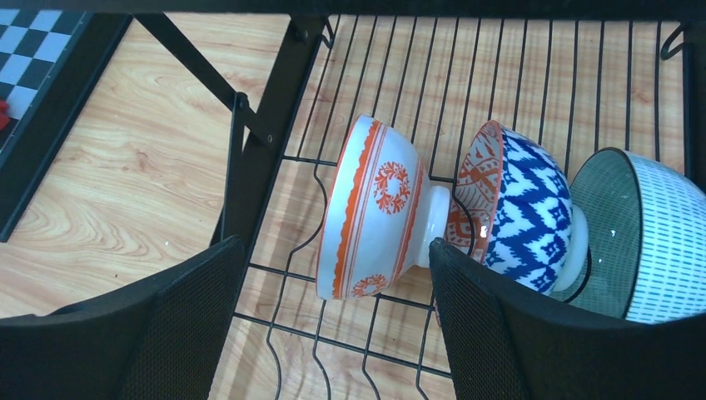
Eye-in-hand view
Give the lateral move that would center the gripper on the blue-patterned bowl located at (538, 247). right: 8.3 centimetres
